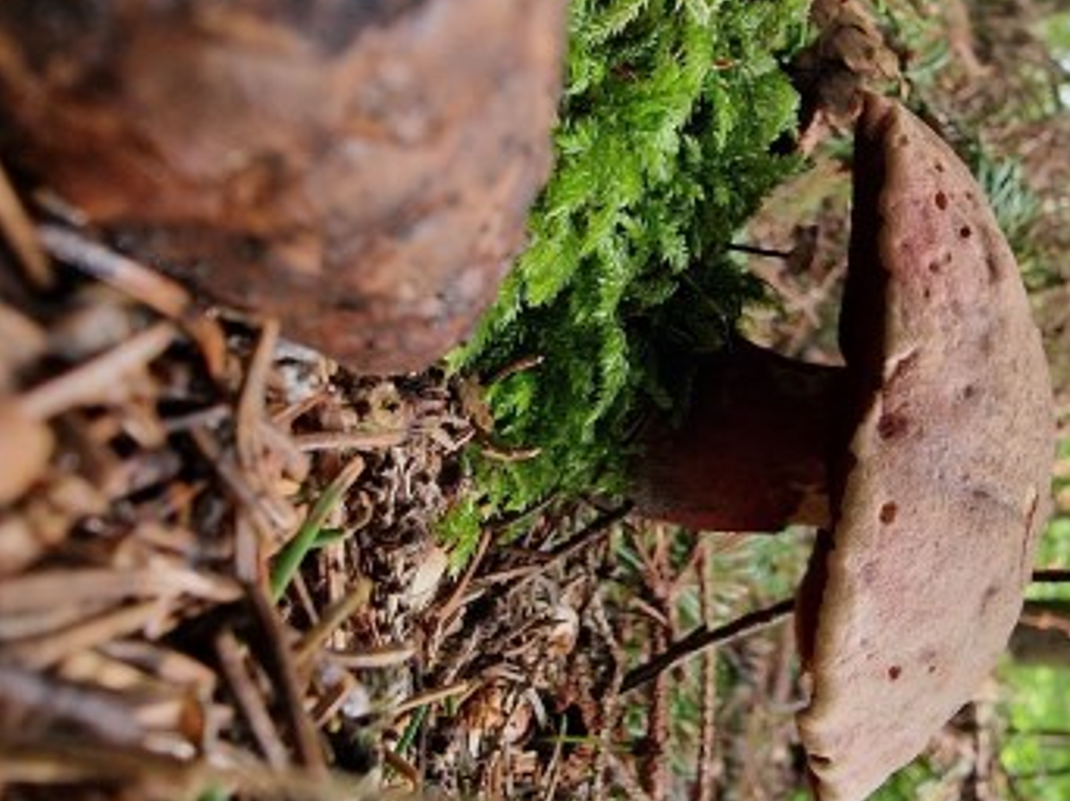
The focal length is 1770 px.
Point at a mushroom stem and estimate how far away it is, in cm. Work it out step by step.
Location: (746, 445)
Endpoints: (639, 514), (843, 383)
Apparent size = √((843 - 639)² + (514 - 383)²) = 242 px
Actual size ≈ 4.3 cm
Depth = focal length × actual size / apparent size = 1770 × 4.3 / 242 = 31.5 cm
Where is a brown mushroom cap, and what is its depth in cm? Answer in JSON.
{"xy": [924, 467], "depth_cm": 27.4}
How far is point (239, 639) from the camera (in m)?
0.206
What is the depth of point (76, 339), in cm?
18.8
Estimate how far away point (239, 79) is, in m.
0.178
